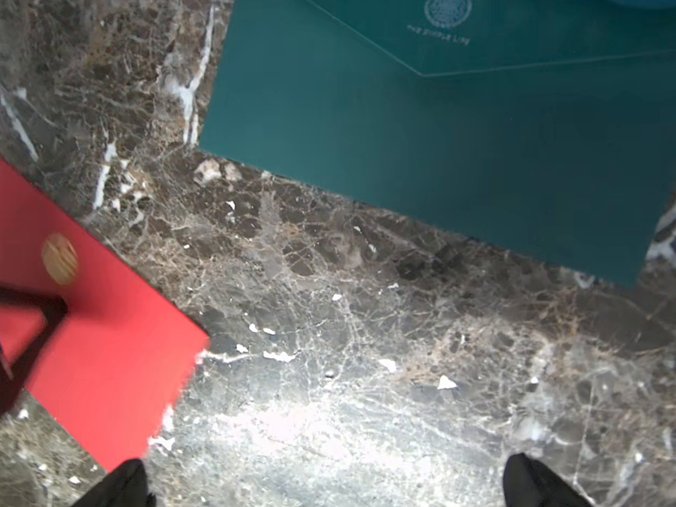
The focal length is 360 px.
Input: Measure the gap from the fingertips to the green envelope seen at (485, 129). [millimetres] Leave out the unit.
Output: 150
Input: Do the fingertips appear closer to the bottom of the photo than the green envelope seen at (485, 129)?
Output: yes
